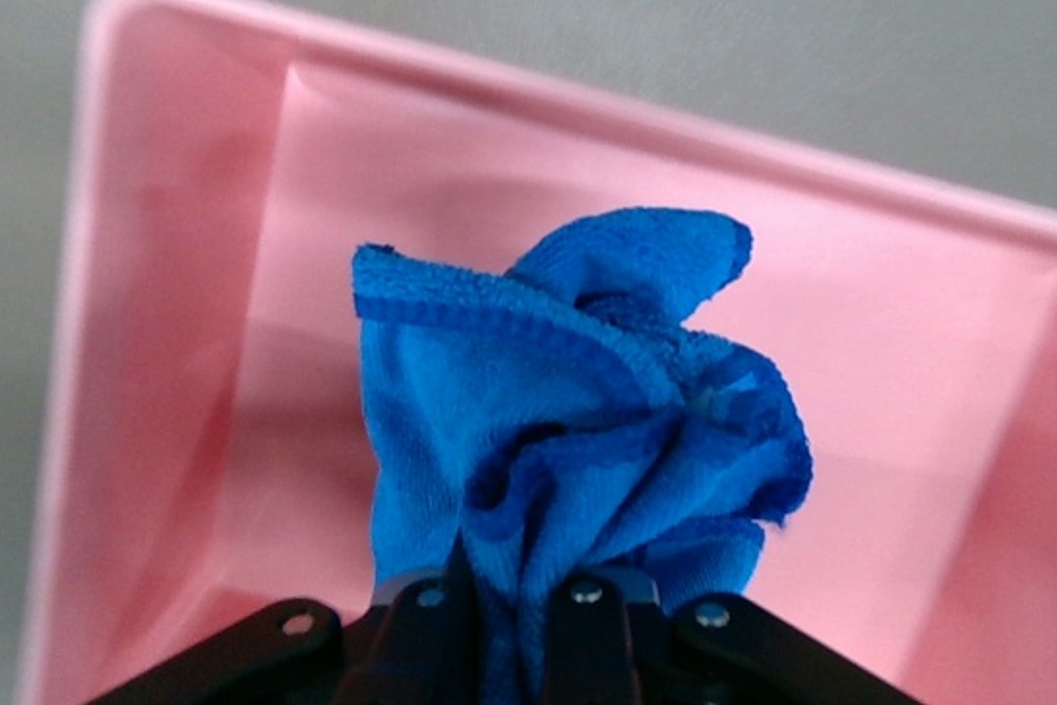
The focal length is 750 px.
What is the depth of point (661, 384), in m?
0.154
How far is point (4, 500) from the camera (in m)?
0.292
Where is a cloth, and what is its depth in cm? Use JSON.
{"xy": [552, 423], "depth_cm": 15.1}
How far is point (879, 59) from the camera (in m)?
0.264
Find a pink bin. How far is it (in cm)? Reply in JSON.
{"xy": [982, 351], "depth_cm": 29.1}
